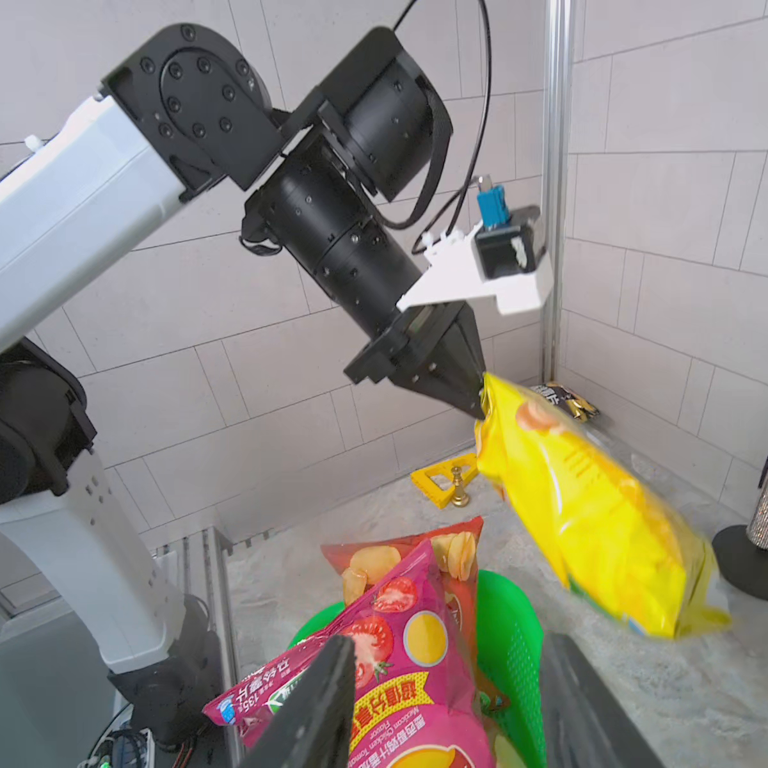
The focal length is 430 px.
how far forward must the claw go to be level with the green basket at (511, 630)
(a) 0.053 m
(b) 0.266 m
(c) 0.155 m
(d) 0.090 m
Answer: b
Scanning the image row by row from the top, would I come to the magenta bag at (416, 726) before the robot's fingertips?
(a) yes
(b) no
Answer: b
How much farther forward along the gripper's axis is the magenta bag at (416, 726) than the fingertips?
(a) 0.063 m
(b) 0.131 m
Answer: b
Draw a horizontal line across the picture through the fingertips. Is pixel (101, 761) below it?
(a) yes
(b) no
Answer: a
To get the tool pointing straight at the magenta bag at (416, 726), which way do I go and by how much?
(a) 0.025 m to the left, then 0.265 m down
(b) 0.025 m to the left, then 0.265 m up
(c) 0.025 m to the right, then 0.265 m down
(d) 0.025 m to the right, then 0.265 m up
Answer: a
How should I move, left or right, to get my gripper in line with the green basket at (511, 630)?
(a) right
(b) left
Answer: a
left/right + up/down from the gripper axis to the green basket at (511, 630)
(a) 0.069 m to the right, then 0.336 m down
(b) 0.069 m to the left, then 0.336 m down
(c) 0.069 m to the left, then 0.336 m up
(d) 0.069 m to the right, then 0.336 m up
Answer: a
